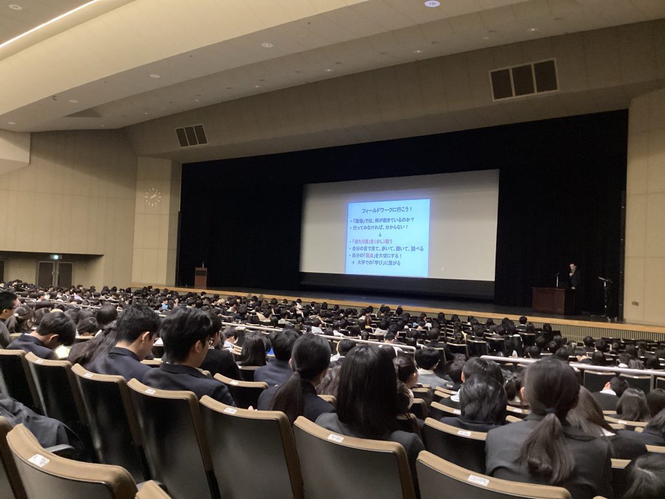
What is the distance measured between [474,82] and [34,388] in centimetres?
1189

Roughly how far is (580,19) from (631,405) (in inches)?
344

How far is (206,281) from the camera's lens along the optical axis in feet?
74.4

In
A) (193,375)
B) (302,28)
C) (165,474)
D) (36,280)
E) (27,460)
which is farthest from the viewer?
(36,280)

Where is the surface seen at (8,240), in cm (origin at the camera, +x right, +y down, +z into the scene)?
(-1077, -31, 1931)

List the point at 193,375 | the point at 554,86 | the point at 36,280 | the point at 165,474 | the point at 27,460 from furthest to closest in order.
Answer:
the point at 36,280 > the point at 554,86 > the point at 193,375 > the point at 165,474 > the point at 27,460

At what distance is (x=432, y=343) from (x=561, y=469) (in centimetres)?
547

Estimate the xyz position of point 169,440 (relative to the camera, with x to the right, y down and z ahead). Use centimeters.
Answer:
(-65, 76, 230)

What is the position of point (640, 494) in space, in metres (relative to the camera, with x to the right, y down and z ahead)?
(0.81, 0.64, 1.53)

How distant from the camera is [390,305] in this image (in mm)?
15352

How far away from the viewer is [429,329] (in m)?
8.69

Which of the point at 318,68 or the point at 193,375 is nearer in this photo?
the point at 193,375

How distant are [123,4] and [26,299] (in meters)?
5.98

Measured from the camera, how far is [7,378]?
3359 mm

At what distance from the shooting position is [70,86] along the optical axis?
13.4 meters

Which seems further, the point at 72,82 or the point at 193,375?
the point at 72,82

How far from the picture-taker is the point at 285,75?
1373cm

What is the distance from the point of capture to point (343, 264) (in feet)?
64.7

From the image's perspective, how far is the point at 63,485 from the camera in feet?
4.16

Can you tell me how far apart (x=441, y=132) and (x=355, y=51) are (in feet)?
14.4

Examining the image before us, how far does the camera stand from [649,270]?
39.2 ft

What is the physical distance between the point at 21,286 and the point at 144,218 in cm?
713
